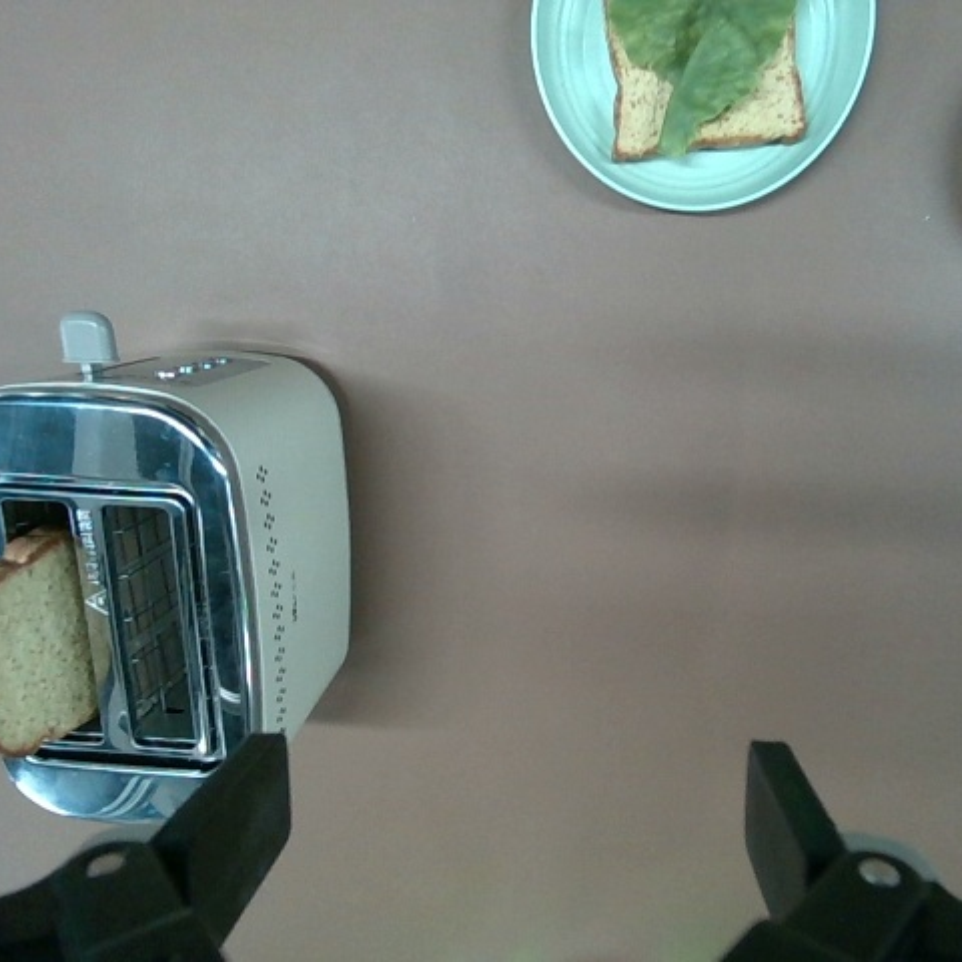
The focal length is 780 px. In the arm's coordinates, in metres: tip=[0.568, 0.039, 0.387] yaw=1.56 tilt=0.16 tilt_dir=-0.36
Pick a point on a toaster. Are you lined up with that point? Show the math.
Toaster: pixel (149, 560)
Going straight down, the gripper lands at: (583, 447)
Gap right in the image ≈ -0.226 m
Gap up in the image ≈ -0.030 m
Image right, in the arm's axes = (cos(yaw), sin(yaw)) = (cos(1.56), sin(1.56)) = (0.011, 1.000)
Image up, in the arm's axes = (-sin(yaw), cos(yaw)) = (-1.000, 0.011)
Move = gap right × image right + gap up × image up = -0.226 × (0.011, 1.000) + (-0.030) × (-1.000, 0.011) = (0.028, -0.226) m
Goal = tip + move = (0.568, 0.039) + (0.028, -0.226) = (0.596, -0.187) m
Distance to move = √(0.028² + (-0.226)²) = 0.228 m
Lined up (within 0.02 m)? 0.228 ≥ 0.02, so no
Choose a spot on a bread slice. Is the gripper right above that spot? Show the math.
Bread slice: pixel (15, 642)
Going straight down, the gripper lands at: (583, 447)
Gap right in the image ≈ -0.271 m
Gap up in the image ≈ -0.058 m
Image right, in the arm's axes = (cos(yaw), sin(yaw)) = (cos(1.56), sin(1.56)) = (0.011, 1.000)
Image up, in the arm's axes = (-sin(yaw), cos(yaw)) = (-1.000, 0.011)
Move = gap right × image right + gap up × image up = -0.271 × (0.011, 1.000) + (-0.058) × (-1.000, 0.011) = (0.055, -0.272) m
Goal = tip + move = (0.568, 0.039) + (0.055, -0.272) = (0.623, -0.233) m
Distance to move = √(0.055² + (-0.272)²) = 0.278 m
Lined up (within 0.02 m)? 0.278 ≥ 0.02, so no
